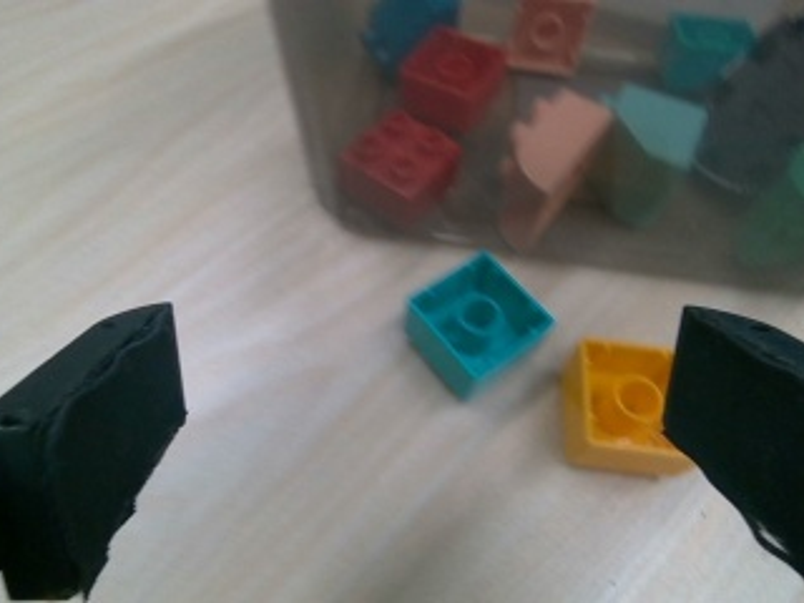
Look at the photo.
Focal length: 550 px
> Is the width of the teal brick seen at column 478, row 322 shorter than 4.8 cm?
Yes.
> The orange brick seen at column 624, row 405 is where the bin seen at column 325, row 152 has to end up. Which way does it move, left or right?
Right.
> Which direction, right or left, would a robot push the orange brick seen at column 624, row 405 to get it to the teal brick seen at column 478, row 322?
Left.
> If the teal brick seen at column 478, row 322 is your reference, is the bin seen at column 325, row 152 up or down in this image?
Up.
